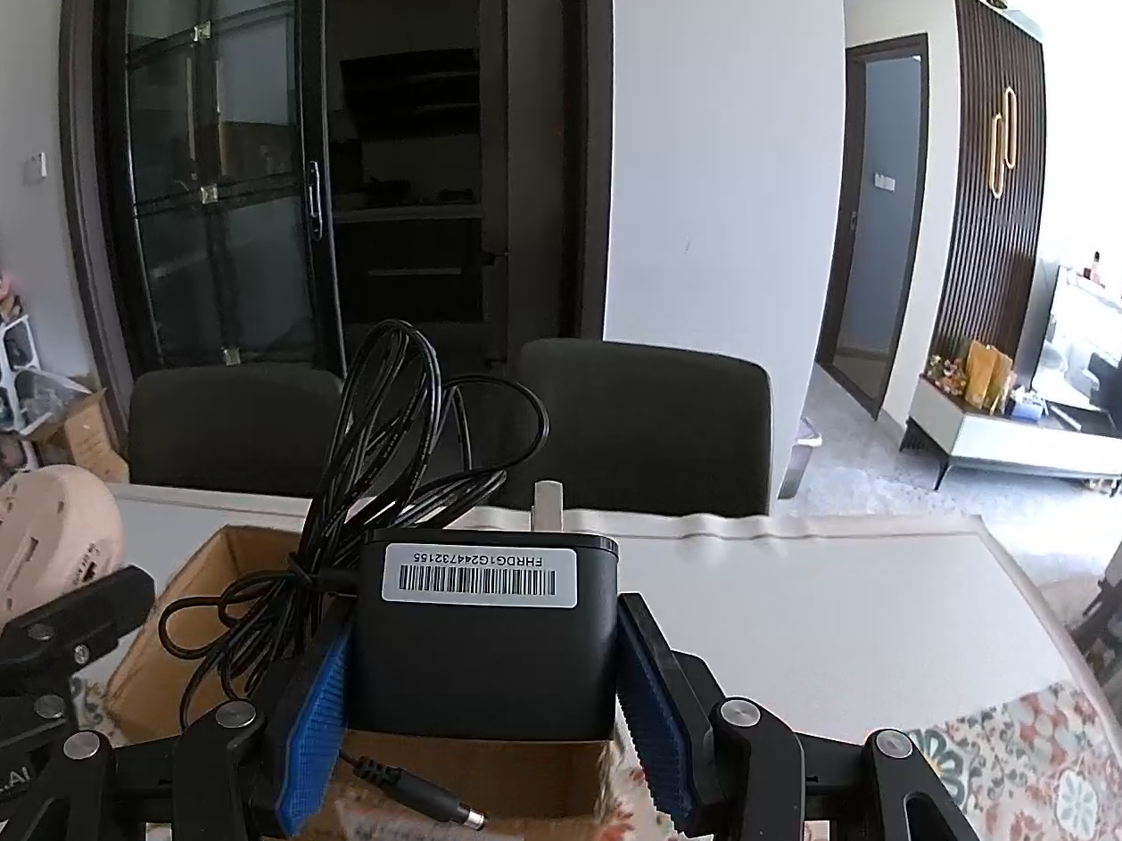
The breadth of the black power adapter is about 5 cm.
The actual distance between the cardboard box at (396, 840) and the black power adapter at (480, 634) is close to 17 cm.
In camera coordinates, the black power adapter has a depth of 10 cm.
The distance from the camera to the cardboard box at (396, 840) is 20 cm.
